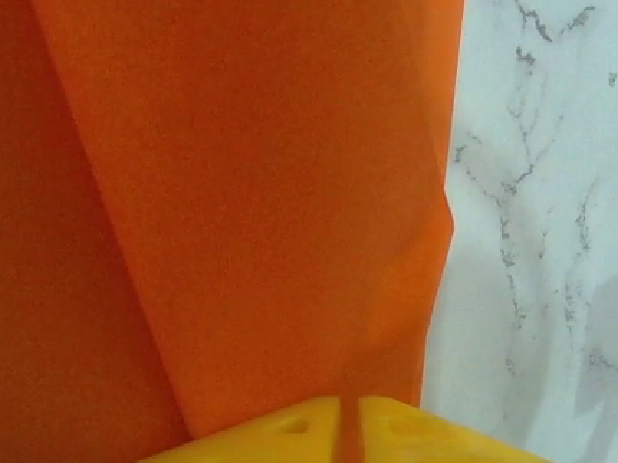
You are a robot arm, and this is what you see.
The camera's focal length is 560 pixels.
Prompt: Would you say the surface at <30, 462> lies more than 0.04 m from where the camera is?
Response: yes

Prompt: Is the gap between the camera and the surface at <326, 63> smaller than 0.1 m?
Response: yes

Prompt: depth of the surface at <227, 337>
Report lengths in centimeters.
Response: approximately 7.6 cm

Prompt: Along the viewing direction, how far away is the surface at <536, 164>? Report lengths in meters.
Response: approximately 0.116 m

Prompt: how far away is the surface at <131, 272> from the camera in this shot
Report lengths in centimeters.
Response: approximately 6.6 cm

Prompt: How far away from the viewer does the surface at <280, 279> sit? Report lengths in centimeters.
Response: approximately 7.9 cm

